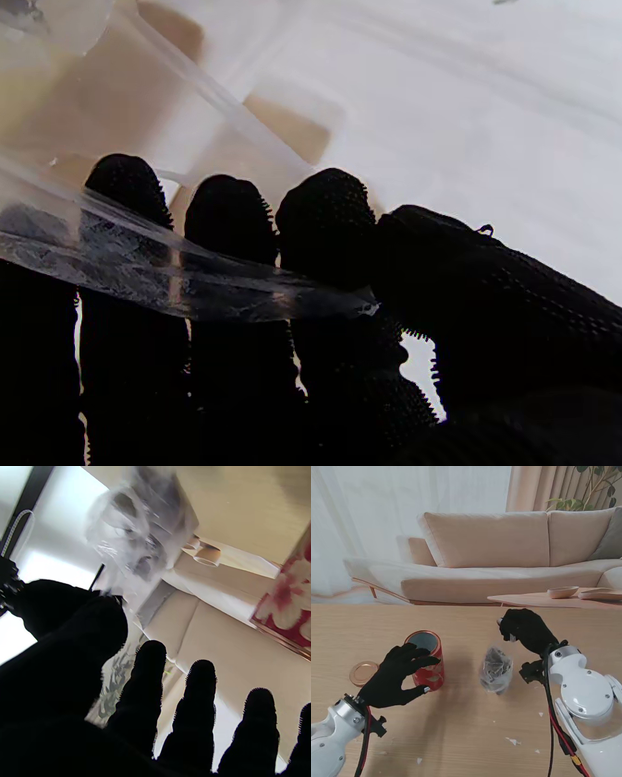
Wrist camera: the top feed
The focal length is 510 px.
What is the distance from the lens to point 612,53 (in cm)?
75.0

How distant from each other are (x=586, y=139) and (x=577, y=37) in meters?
0.205

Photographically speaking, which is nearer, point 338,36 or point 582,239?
point 582,239

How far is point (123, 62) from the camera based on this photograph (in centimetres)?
57.1

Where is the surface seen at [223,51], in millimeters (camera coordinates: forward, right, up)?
(641, -113, 237)

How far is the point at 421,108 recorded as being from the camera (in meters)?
0.648

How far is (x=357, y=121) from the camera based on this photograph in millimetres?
625

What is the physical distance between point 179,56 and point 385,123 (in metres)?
0.268

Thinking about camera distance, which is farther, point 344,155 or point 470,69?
point 470,69

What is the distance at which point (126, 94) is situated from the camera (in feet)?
1.802

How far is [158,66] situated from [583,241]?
538 mm

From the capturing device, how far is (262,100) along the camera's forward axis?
62.1 cm

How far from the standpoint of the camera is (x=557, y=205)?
607 millimetres

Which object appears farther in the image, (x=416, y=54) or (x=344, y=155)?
(x=416, y=54)

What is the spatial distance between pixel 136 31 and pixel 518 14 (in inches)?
22.39

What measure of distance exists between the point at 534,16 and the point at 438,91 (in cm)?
25.1

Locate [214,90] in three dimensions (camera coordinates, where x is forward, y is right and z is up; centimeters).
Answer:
(60.1, -11.7, 17.4)

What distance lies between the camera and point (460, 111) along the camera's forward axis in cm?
65.5

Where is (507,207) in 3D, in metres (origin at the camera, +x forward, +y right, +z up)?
(0.595, 0.230, 0.031)

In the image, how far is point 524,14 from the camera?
767 mm

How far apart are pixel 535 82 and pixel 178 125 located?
0.492m
